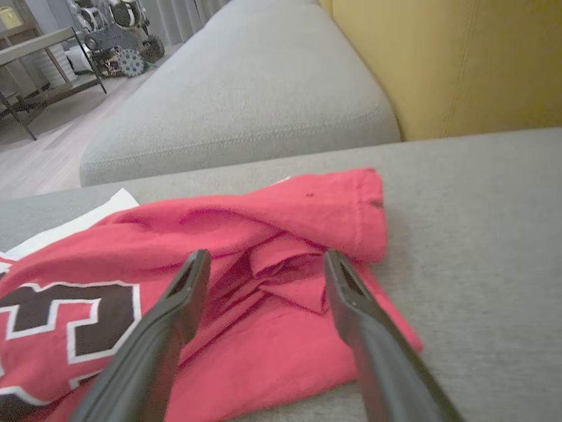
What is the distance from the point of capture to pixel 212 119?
1.564 feet

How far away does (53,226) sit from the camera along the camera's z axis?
10.40 inches

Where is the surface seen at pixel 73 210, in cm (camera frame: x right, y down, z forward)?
(-21.4, -0.1, 28.5)

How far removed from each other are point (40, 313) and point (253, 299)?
98mm

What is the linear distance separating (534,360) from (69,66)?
3796mm

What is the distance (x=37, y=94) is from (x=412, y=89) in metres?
3.248

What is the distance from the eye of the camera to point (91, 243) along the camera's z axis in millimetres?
144

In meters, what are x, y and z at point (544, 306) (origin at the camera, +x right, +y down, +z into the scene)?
(0.128, 0.046, 0.139)

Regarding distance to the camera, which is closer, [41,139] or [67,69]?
[41,139]

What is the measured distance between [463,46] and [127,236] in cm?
39.8

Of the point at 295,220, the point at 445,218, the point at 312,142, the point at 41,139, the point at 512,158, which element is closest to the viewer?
the point at 295,220

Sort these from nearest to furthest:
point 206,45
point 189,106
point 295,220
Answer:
point 295,220
point 189,106
point 206,45

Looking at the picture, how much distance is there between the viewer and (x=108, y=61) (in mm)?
2461

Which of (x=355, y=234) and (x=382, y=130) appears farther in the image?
(x=382, y=130)

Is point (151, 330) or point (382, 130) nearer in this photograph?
point (151, 330)

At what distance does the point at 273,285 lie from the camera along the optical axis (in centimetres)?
15.2

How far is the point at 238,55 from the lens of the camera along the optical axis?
2.281 ft

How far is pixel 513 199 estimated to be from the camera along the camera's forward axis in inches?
7.94

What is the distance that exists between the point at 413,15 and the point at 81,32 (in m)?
3.198

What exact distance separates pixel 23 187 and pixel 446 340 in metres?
1.661

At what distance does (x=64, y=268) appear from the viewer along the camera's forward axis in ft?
0.430

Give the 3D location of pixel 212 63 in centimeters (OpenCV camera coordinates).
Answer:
(-15.5, -33.5, 67.5)

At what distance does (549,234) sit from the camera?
0.173 meters
